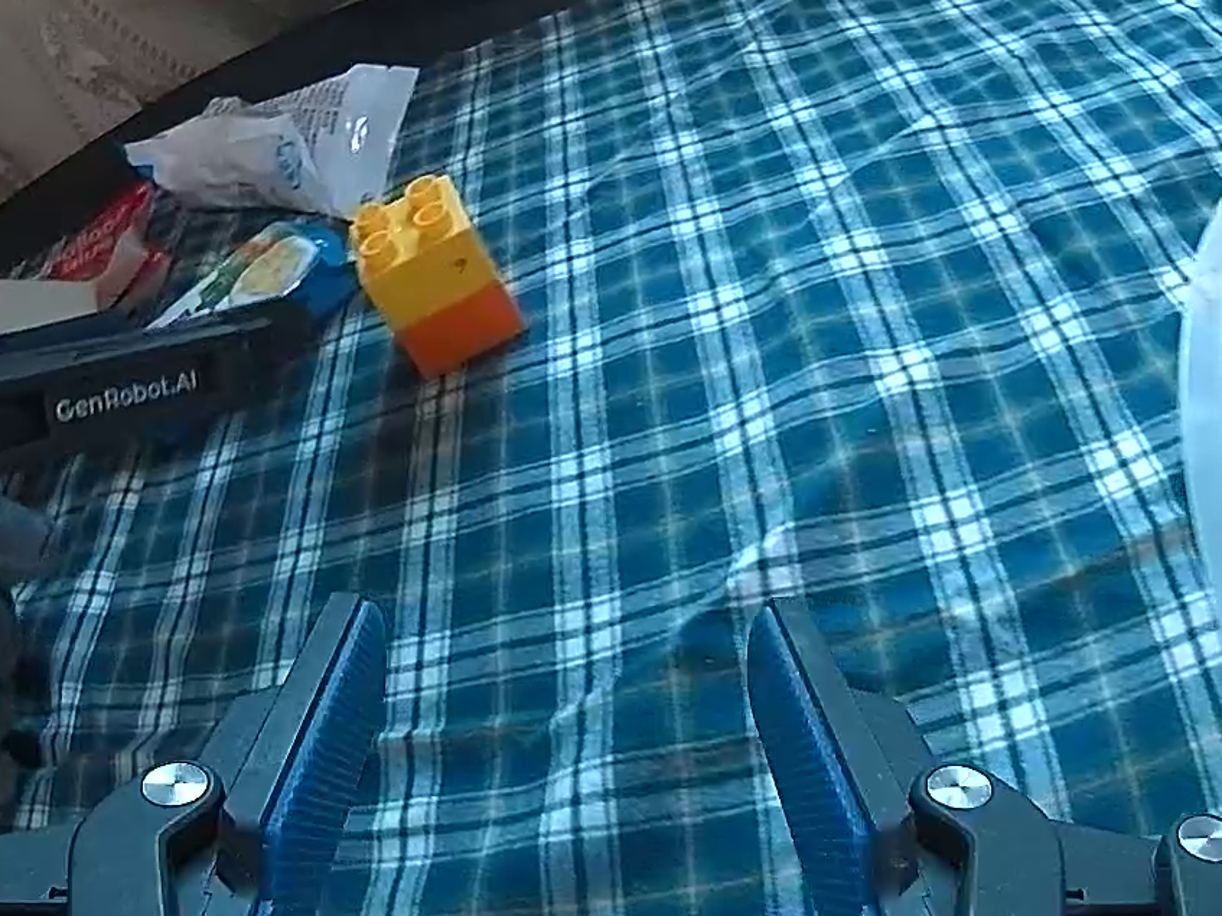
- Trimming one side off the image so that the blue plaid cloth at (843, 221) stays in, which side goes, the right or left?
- left
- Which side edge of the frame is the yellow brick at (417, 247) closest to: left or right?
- left
